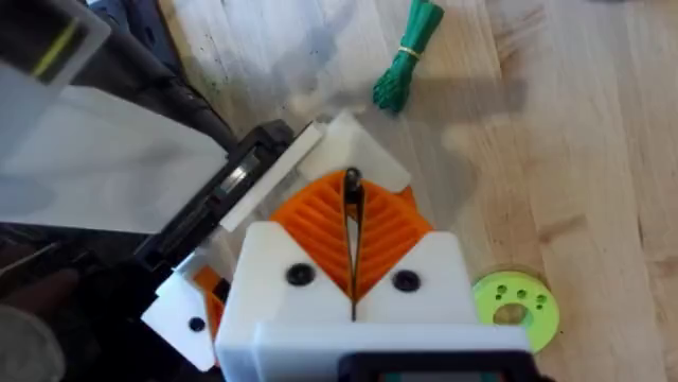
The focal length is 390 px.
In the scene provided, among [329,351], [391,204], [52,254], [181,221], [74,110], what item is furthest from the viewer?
[52,254]

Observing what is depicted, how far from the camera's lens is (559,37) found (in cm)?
34.0

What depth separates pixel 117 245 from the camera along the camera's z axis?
1265 millimetres

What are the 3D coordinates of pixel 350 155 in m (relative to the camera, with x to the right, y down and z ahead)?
(0.003, -0.016, 0.201)

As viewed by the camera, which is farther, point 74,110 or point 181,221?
point 181,221

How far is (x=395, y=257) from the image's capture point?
156 mm

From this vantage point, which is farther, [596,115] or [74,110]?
[596,115]

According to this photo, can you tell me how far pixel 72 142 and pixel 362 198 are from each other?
11.8 cm

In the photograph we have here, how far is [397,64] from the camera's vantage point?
33.9 cm

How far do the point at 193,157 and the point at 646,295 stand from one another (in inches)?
17.09

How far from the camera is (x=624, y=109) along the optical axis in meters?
0.347

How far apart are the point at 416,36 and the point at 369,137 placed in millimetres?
174

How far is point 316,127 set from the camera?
19.2 centimetres

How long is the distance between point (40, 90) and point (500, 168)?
1.147 ft

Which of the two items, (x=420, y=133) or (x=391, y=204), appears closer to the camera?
(x=391, y=204)

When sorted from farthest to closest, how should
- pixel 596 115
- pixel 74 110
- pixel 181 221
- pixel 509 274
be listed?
1. pixel 509 274
2. pixel 596 115
3. pixel 181 221
4. pixel 74 110

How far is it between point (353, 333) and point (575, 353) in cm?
39.9

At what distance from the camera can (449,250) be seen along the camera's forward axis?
0.508 feet

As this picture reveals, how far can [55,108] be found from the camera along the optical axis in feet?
0.442

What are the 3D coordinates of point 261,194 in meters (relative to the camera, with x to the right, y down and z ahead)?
(-0.042, 0.005, 0.198)

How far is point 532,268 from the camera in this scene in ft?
1.273

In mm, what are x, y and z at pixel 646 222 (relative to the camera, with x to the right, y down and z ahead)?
(286, 34, 365)

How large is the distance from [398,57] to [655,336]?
1.234 ft
